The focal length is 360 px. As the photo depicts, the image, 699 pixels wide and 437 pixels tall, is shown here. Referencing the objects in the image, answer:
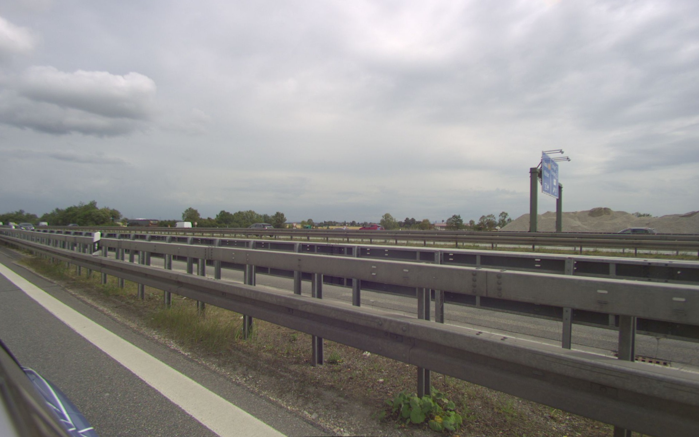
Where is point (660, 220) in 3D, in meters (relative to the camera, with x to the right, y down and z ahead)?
(54.59, 0.48, 62.63)

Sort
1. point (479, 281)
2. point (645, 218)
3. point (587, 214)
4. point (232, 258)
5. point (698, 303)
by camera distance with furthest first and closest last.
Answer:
point (587, 214)
point (645, 218)
point (232, 258)
point (479, 281)
point (698, 303)

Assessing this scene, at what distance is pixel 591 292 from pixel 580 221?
79604 mm

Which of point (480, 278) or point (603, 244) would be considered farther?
point (603, 244)

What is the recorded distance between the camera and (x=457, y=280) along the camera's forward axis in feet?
30.7

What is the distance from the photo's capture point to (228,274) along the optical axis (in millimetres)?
10939

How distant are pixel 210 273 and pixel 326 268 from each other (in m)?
3.59

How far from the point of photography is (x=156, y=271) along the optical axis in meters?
11.5

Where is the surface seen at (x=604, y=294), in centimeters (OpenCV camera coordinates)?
(540, 154, 753)

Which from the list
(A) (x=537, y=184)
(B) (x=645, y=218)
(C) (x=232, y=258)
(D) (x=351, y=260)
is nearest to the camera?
(D) (x=351, y=260)

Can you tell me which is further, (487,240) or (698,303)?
(487,240)

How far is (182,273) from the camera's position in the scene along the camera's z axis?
10.5 metres

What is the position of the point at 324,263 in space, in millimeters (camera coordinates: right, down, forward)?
(-725, 1640, 13201)

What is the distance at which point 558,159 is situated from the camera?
137ft

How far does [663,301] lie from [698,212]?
76.0 m

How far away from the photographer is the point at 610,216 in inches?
2864

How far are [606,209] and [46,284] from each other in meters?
88.9

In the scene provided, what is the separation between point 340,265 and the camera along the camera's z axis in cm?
1271

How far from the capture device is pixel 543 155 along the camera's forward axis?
36.7 metres

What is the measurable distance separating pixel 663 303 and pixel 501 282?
3030 mm

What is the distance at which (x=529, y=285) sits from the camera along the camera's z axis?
8.45m

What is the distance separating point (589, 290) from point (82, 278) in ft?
42.3

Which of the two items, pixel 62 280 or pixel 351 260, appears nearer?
pixel 351 260
